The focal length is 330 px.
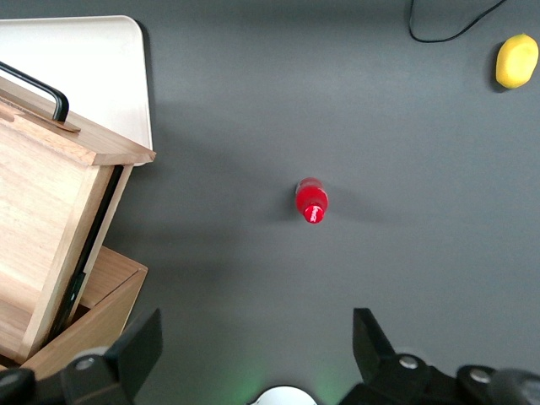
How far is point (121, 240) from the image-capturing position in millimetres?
679

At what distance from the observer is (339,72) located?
58.5cm

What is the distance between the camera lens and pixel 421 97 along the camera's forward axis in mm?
587

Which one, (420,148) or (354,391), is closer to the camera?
(354,391)

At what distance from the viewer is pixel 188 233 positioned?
66.8cm

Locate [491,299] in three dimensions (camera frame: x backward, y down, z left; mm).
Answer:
(-660, 198, -446)

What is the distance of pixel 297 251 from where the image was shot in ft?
2.173

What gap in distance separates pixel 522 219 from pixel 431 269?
194 mm

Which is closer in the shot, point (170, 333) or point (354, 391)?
point (354, 391)

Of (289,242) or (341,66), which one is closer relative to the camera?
(341,66)

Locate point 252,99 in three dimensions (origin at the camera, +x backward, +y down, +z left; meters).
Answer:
(-0.604, -0.191, 0.040)

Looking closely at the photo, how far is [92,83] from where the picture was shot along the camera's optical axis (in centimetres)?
61.3

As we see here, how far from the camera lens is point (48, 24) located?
595 millimetres

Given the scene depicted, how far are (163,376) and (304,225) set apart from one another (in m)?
0.486

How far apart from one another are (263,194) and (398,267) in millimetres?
311

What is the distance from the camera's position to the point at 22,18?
1.945 feet

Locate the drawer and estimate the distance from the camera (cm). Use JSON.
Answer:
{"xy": [42, 211], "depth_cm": 44.6}

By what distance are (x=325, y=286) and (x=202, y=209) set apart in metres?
0.299
